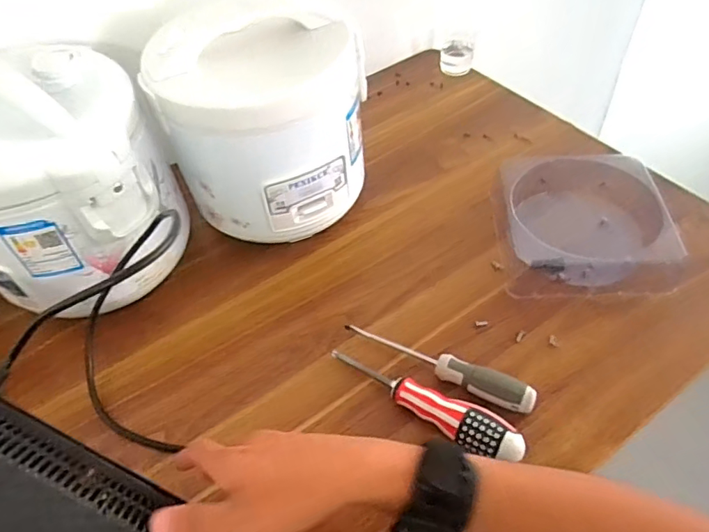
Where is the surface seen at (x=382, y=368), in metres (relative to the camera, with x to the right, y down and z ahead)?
(0.028, 0.099, 0.505)

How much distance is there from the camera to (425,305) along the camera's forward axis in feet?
1.763

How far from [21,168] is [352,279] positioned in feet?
1.038

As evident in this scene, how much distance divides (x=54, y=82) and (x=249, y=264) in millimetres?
254

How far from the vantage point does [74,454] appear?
0.360 metres

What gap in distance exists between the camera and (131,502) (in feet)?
1.141

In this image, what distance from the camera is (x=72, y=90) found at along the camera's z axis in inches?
18.50

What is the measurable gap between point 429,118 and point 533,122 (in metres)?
0.147

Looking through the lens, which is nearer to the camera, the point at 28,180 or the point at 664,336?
the point at 28,180

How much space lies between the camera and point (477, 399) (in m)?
0.464

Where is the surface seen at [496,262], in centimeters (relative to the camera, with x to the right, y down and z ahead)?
(15.5, -0.3, 56.3)

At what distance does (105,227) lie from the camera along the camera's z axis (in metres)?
0.451

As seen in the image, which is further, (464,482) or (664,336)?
(664,336)

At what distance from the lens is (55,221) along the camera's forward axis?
17.04 inches

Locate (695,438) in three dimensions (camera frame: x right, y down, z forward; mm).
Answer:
(834, 422, 1266)

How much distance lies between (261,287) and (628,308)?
0.379 meters

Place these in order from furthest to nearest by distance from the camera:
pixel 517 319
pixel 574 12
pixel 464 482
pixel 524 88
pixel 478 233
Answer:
pixel 524 88 → pixel 574 12 → pixel 478 233 → pixel 517 319 → pixel 464 482

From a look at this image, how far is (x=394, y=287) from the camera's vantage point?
0.555m

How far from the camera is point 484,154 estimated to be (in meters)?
0.693

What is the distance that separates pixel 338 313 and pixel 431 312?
0.096 m

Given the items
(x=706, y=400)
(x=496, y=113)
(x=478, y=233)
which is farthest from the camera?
(x=706, y=400)

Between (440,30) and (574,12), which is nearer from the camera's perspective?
(574,12)

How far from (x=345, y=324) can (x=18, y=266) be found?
0.991 feet
